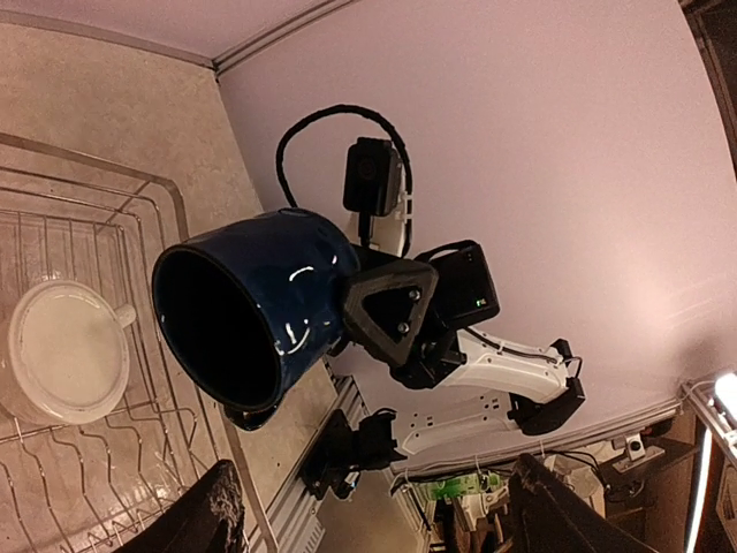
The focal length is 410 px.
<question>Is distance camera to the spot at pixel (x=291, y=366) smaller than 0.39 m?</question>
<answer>Yep.</answer>
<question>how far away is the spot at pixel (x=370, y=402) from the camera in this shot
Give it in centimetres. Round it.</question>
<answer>Roughly 91 cm from the viewpoint.</answer>
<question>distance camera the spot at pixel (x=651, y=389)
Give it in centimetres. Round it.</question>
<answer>About 71 cm from the camera.</answer>
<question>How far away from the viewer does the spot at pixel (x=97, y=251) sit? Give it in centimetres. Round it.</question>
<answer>38 cm or so.</answer>
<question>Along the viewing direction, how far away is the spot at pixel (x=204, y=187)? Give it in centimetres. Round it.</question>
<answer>Roughly 59 cm from the viewpoint.</answer>
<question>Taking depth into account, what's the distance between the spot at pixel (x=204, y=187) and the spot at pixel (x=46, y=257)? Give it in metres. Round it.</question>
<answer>They're about 0.31 m apart.</answer>
